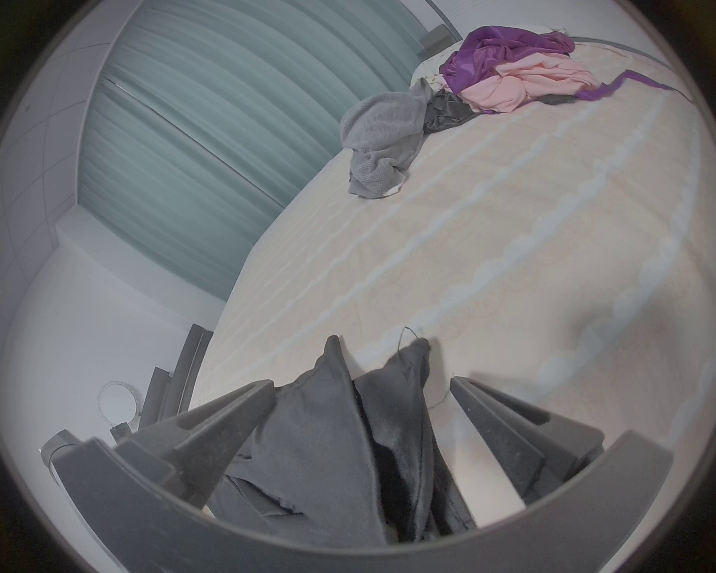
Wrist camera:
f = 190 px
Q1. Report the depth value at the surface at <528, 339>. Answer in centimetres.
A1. 8.4 cm

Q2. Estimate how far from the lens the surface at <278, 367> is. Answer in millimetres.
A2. 246 mm

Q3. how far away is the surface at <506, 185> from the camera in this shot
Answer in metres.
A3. 0.137 m

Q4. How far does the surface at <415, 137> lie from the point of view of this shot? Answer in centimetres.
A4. 28.8 cm

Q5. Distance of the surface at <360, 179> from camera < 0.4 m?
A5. Yep

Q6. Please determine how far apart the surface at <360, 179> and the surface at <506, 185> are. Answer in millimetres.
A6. 198 mm

